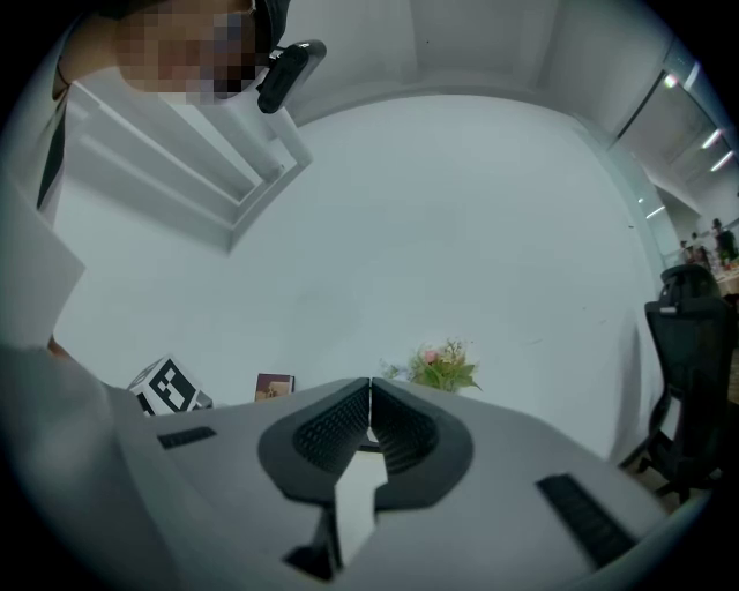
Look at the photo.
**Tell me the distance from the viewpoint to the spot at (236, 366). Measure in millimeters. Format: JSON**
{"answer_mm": 558}

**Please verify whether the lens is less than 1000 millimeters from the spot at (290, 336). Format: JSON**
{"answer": true}

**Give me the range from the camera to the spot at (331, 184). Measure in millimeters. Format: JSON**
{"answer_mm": 638}

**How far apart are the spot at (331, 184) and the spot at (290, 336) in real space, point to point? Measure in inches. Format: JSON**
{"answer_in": 23.8}

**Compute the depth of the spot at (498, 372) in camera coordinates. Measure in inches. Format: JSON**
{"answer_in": 15.1}

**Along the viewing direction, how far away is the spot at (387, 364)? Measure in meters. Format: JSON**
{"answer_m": 0.457}

